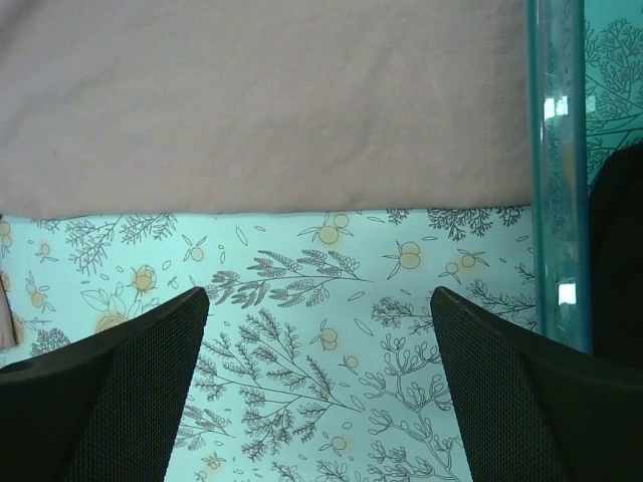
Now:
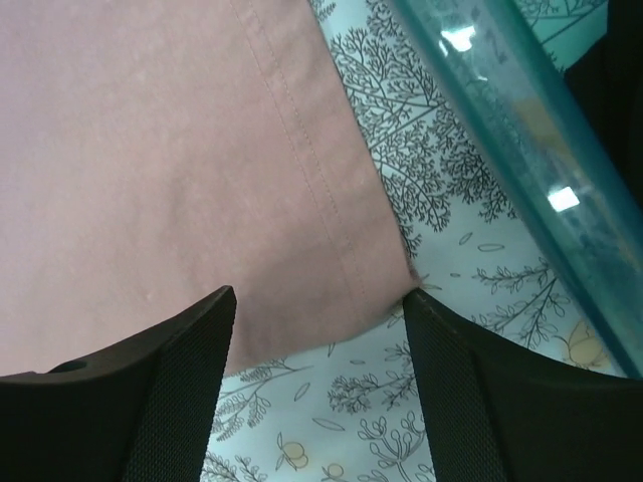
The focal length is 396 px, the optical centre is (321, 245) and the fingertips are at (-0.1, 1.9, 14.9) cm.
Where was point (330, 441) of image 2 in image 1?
[358, 339]
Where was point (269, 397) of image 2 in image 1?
[331, 290]
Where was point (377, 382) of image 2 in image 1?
[412, 311]
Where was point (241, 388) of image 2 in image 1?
[314, 276]
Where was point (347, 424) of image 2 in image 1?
[376, 332]
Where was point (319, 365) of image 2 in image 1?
[378, 283]
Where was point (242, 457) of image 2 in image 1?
[290, 325]
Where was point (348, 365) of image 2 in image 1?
[398, 291]
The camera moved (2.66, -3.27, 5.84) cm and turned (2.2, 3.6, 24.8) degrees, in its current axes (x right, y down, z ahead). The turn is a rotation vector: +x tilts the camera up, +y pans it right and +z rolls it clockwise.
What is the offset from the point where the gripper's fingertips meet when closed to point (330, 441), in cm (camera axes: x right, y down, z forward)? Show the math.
In image 1: (358, 339)
Lens distortion: small
Without the rotation = (358, 339) rotated by (-2.2, -3.6, -24.8) degrees = (373, 335)
Disparity in y = 335 - 441 = -106 px
Pixels from centre = 335 - 245 = 90 px
Depth = (focal length * move down - pixels from centre * move ahead) / disparity = (396 * (-3.27) - 90 * 5.84) / (-106) = (-1294.92 - 525.6) / (-106) = -1820.52 / (-106) = 17.2 cm
Right of the camera = (x - centre x) * depth / focal length = (330 - 321) * 17.2 / 396 = 0.4 cm
Down from the camera = (y - centre y) * depth / focal length = (441 - 245) * 17.2 / 396 = 8.5 cm
Offset = (right, down, depth) - fingertips = (0.4, 8.5, 17.2) - (-0.1, 1.9, 14.9) = (0.5, 6.6, 2.3) cm
Would the fingertips close on that exact spot? no
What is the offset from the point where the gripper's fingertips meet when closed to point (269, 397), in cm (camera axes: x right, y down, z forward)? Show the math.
In image 1: (331, 290)
Lens distortion: small
Without the rotation = (331, 290) rotated by (-2.2, -3.6, -24.8) degrees = (328, 302)
Disparity in y = 302 - 397 = -95 px
Pixels from centre = 302 - 245 = 57 px
Depth = (focal length * move down - pixels from centre * move ahead) / disparity = (396 * (-3.27) - 57 * 5.84) / (-95) = (-1294.92 - 332.88) / (-95) = -1627.8 / (-95) = 17.1 cm
Right of the camera = (x - centre x) * depth / focal length = (269 - 321) * 17.1 / 396 = -2.2 cm
Down from the camera = (y - centre y) * depth / focal length = (397 - 245) * 17.1 / 396 = 6.6 cm
Offset = (right, down, depth) - fingertips = (-2.2, 6.6, 17.1) - (-0.1, 1.9, 14.9) = (-2.1, 4.7, 2.2) cm
Would the fingertips close on that exact spot? no
